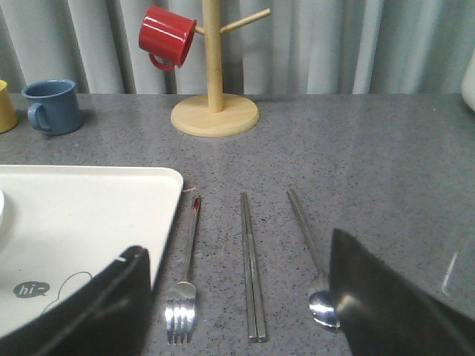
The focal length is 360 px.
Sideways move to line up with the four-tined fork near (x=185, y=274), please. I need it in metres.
0.051 metres left
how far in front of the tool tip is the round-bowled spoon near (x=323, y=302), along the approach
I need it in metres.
0.159 metres
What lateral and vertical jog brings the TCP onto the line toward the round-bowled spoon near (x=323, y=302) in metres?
0.072 metres right; 0.147 metres down
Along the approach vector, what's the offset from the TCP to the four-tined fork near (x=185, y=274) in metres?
0.186 metres
